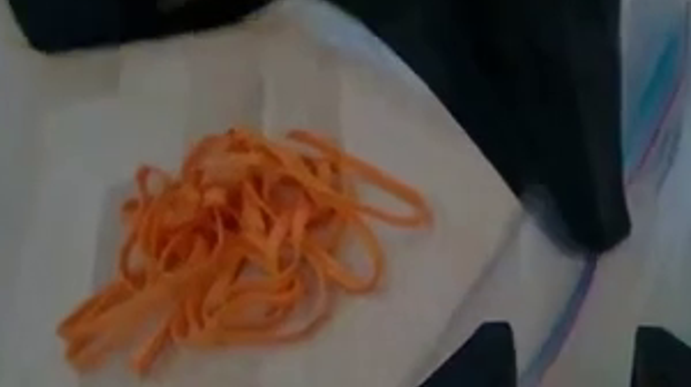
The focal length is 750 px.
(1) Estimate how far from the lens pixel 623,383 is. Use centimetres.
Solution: 27.6
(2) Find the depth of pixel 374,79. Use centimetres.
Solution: 39.7
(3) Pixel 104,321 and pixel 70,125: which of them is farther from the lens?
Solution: pixel 70,125
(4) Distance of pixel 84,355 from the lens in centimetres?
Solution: 36.3
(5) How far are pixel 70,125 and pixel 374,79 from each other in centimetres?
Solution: 17.2
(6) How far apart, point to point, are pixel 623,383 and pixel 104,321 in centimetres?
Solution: 23.0
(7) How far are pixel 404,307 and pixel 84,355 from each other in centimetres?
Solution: 14.8
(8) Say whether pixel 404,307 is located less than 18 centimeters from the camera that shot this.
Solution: No
